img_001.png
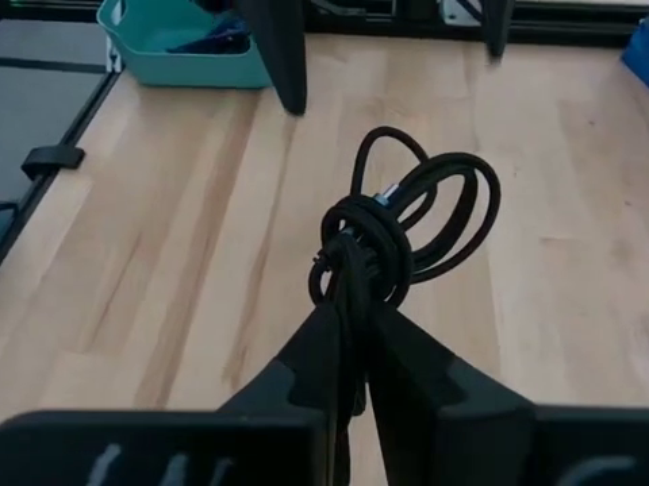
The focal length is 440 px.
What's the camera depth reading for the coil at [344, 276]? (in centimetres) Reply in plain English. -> Roughly 11.6 centimeters from the viewpoint.
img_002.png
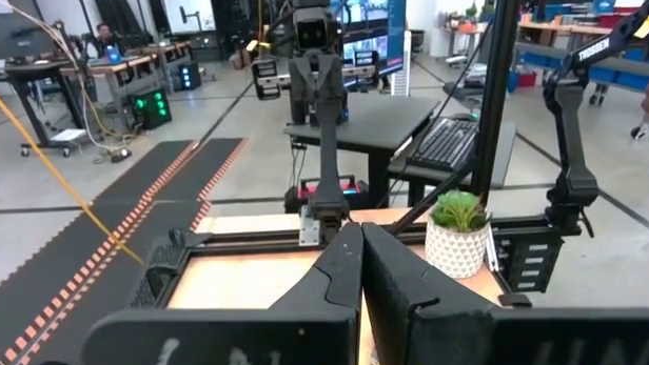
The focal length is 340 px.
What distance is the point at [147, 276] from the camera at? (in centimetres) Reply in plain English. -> Close to 82.0 centimeters.
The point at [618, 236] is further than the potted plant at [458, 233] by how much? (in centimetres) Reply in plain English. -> 154.2 centimeters behind.
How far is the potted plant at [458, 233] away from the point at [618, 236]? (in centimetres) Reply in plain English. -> About 232.2 centimeters.
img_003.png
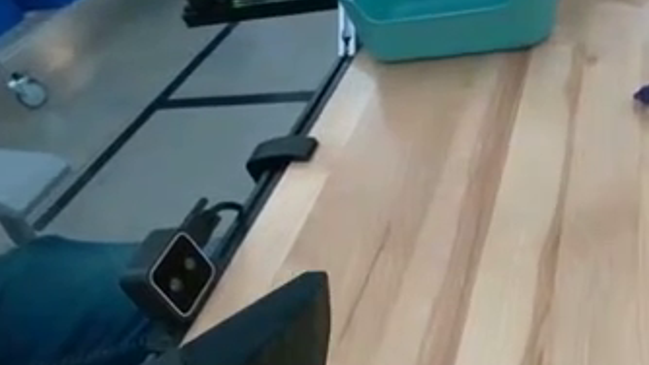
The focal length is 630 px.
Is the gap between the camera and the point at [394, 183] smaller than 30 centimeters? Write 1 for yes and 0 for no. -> 0
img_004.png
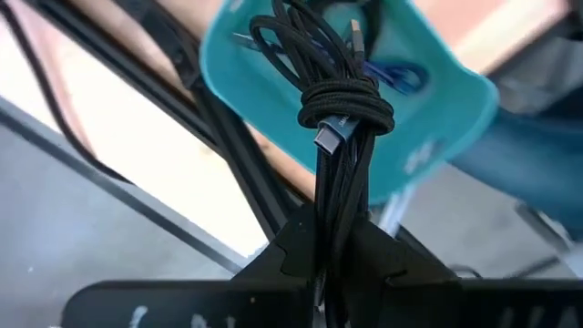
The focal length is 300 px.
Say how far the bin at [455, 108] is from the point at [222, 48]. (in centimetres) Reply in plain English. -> About 21.3 centimeters, straight-line.
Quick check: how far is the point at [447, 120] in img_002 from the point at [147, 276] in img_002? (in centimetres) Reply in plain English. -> Looks like 123.9 centimeters.
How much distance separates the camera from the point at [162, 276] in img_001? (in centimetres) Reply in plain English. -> Somewhere near 35.0 centimeters.
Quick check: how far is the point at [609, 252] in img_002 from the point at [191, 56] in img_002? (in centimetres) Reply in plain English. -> Just about 645.5 centimeters.
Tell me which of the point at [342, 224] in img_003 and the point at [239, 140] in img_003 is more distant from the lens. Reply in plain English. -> Farther: the point at [239, 140] in img_003
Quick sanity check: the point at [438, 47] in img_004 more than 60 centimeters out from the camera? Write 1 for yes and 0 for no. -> 0
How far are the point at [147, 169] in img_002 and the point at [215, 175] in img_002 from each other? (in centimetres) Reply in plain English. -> Best guess: 79.5 centimeters.
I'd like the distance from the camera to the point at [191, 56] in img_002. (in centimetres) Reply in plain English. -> The depth is 617.5 centimeters.
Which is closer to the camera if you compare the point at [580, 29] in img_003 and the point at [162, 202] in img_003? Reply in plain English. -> Going with the point at [580, 29] in img_003.
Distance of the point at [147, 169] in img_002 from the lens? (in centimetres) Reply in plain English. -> 352.6 centimeters from the camera.
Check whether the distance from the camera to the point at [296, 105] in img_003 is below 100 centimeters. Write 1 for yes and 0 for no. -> 0
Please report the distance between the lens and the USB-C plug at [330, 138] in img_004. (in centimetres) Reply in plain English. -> 9.0 centimeters, roughly.
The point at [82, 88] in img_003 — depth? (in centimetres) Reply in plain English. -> Close to 289.6 centimeters.
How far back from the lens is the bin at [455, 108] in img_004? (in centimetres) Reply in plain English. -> About 26.8 centimeters.
